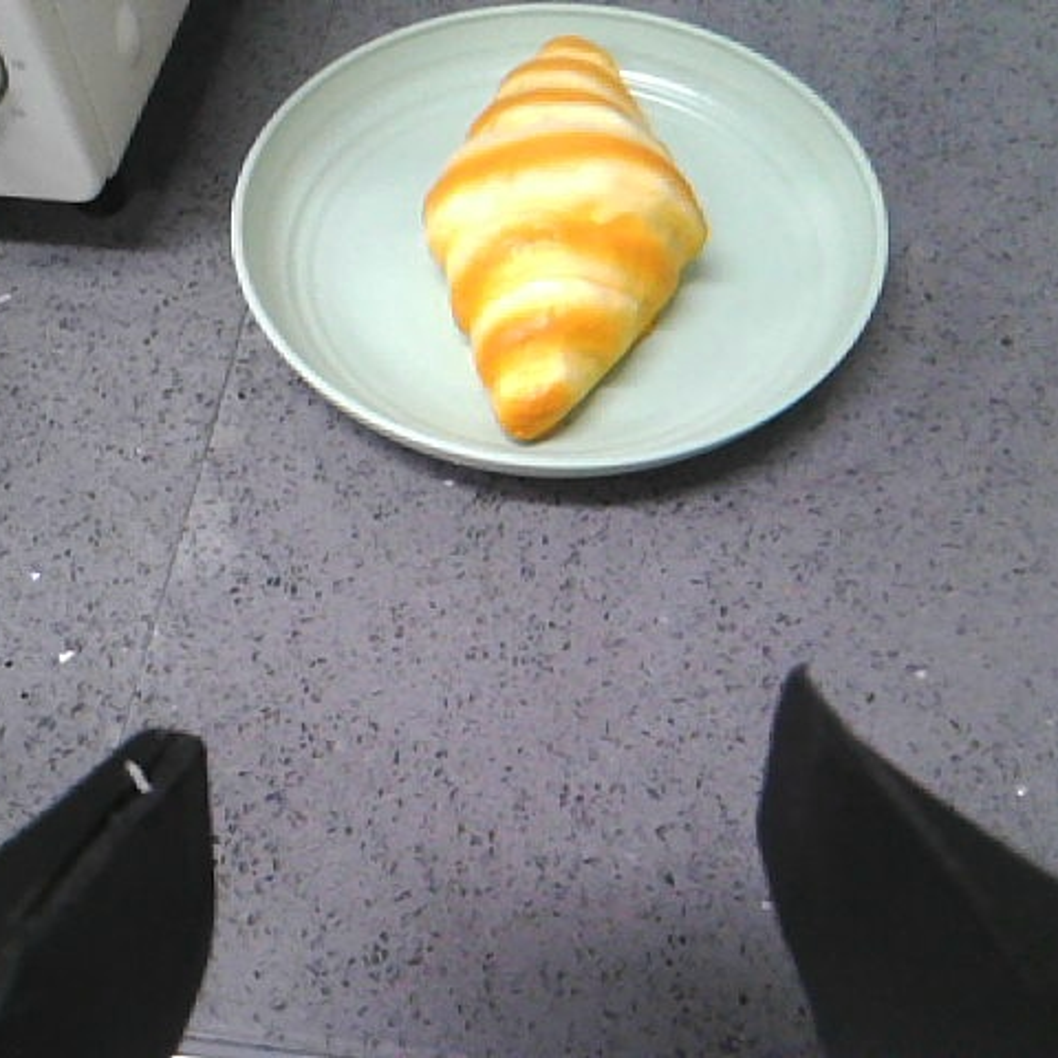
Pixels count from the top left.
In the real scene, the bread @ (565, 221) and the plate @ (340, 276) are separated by 8.2 centimeters, point to point.
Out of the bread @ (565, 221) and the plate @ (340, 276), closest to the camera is the bread.
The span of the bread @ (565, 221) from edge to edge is 7.8 centimeters.
